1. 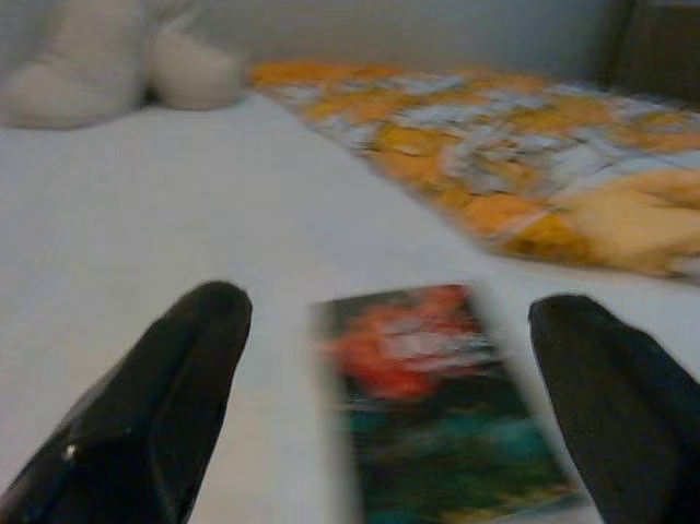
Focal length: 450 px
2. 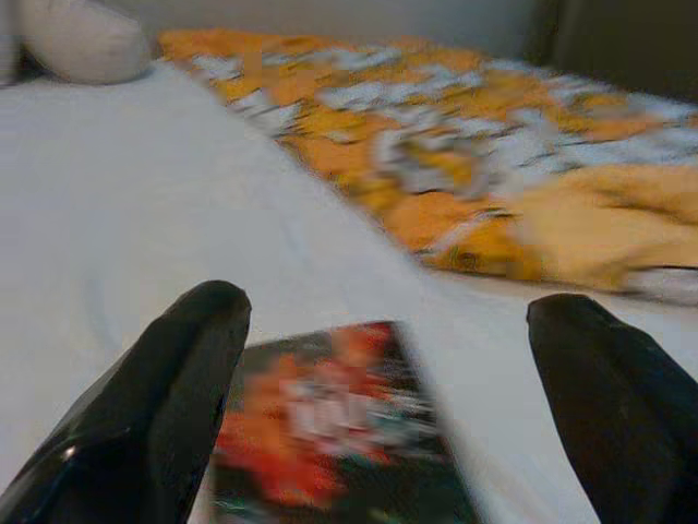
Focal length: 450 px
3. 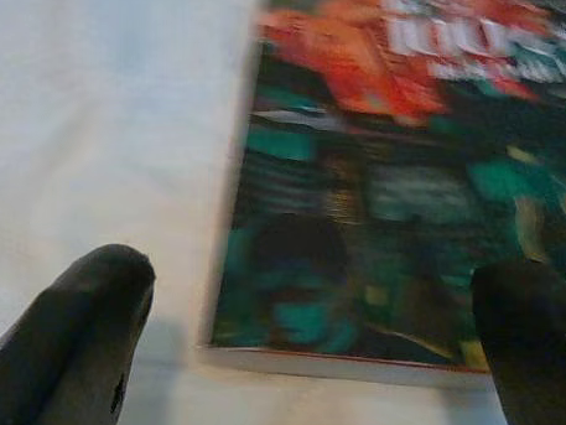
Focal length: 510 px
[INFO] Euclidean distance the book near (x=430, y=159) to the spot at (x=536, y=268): 7 centimetres
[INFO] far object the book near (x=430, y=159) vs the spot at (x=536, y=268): the book near (x=430, y=159)
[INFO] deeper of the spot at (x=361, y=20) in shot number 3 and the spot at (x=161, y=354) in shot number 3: the spot at (x=361, y=20) in shot number 3
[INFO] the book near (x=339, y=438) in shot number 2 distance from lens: 25 centimetres
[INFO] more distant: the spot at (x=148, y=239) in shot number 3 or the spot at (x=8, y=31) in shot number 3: the spot at (x=8, y=31) in shot number 3
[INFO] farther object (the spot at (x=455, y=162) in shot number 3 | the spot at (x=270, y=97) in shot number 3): the spot at (x=270, y=97) in shot number 3
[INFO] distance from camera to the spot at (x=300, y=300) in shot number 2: 36 centimetres
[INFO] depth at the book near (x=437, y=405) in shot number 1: 29 centimetres
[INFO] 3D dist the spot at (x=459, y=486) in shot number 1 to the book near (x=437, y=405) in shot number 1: 5 centimetres
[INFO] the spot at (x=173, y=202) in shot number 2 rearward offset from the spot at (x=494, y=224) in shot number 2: 7 centimetres
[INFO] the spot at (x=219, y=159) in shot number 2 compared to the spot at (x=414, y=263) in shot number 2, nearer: the spot at (x=414, y=263) in shot number 2
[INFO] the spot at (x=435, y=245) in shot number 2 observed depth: 40 centimetres
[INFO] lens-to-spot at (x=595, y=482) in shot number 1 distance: 8 centimetres
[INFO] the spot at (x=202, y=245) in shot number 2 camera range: 42 centimetres
